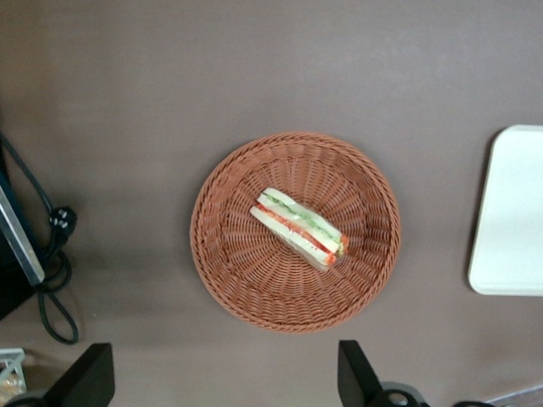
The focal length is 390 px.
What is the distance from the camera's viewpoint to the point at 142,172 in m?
0.566

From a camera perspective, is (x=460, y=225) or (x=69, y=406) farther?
(x=460, y=225)

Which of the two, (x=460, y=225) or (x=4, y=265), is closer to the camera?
(x=4, y=265)

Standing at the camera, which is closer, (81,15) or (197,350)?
(81,15)

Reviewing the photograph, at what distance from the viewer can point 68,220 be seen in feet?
1.830

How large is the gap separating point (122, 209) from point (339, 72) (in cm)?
37.3

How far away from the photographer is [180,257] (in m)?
0.597

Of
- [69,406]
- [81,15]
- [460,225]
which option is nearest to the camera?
[69,406]

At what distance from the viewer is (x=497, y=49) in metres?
0.540

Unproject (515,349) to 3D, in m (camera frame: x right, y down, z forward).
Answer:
(0.423, 0.254, 0.649)

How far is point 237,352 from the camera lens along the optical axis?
63.7 cm

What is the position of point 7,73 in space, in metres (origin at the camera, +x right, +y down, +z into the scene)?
(-0.361, -0.176, 0.534)

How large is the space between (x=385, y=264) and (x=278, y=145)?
0.230 m

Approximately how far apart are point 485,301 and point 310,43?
0.496 meters

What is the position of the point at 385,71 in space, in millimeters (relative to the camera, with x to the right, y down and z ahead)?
(160, -184, 544)

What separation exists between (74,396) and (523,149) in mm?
645

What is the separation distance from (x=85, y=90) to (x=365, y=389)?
1.825 feet

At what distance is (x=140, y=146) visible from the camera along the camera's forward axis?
55.8 centimetres

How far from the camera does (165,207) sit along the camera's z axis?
578mm

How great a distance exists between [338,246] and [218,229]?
19.2 cm

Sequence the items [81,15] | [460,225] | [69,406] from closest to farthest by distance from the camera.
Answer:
[69,406] < [81,15] < [460,225]

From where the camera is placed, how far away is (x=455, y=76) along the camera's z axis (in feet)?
1.797

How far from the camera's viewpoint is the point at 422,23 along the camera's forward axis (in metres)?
0.531
